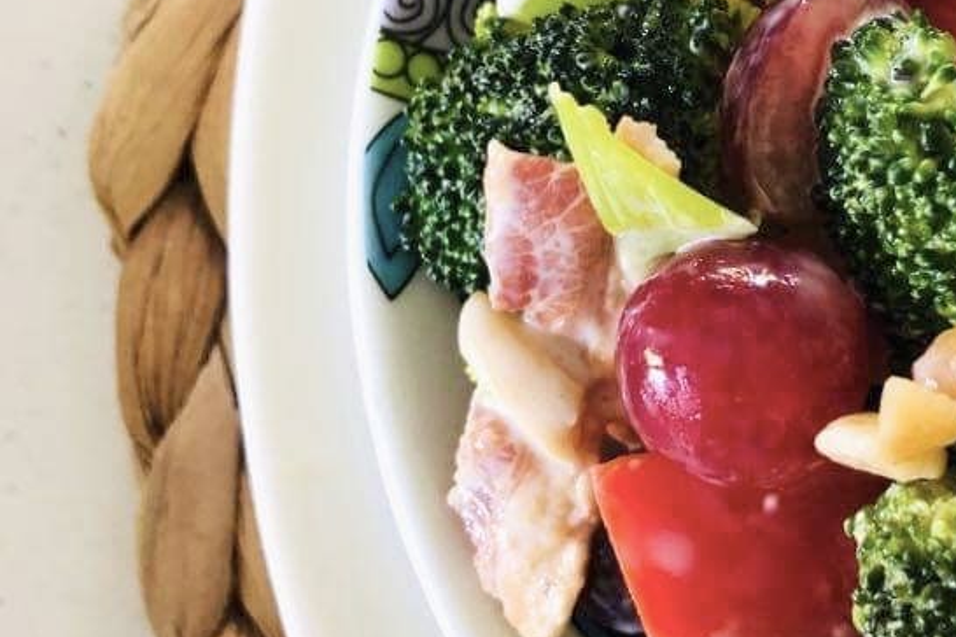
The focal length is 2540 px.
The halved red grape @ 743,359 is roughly 2.0 cm across.
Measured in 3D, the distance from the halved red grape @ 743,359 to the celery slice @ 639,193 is 1.7 cm.
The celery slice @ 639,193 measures 0.7 cm across.
